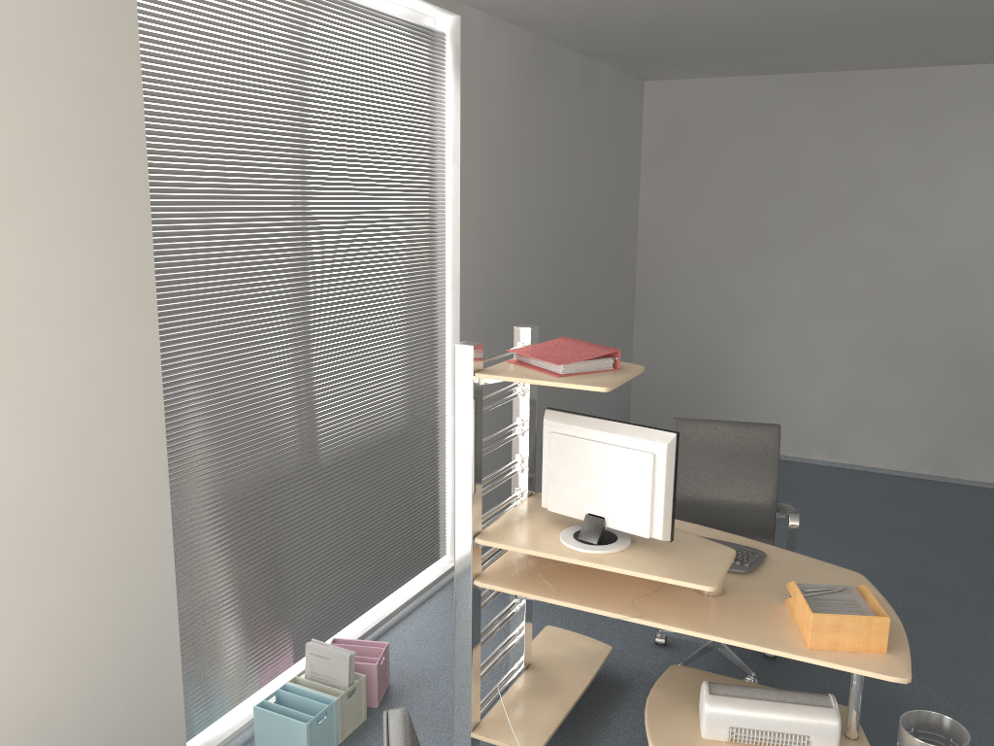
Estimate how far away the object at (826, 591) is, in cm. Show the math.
Opposite edges: (801, 592), (845, 590)
True size ≈ 14.1 cm
Size in pixels = sqrt((845 - 801)^2 + (592 - 590)^2) = 44 px
Focal length ≈ 860 px
Distance = focal length * true size / size in pixels = 860 * 14.1 / 44 = 275.6 cm
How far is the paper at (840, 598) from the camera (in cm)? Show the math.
Opposite edges: (798, 584), (873, 615)
True size ≈ 25.7 cm
Size in pixels = sqrt((873 - 798)^2 + (615 - 584)^2) = 81 px
Distance = focal length * true size / size in pixels = 860 * 25.7 / 81 = 272.9 cm
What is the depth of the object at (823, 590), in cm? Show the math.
Opposite edges: (801, 591), (845, 589)
True size ≈ 14.3 cm
Size in pixels = sqrt((845 - 801)^2 + (591 - 589)^2) = 44 px
Distance = focal length * true size / size in pixels = 860 * 14.3 / 44 = 279.5 cm
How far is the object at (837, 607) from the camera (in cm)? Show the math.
Opposite edges: (789, 607), (886, 613)
True size ≈ 30.6 cm
Size in pixels = sqrt((886 - 789)^2 + (613 - 607)^2) = 97 px
Distance = focal length * true size / size in pixels = 860 * 30.6 / 97 = 271.3 cm
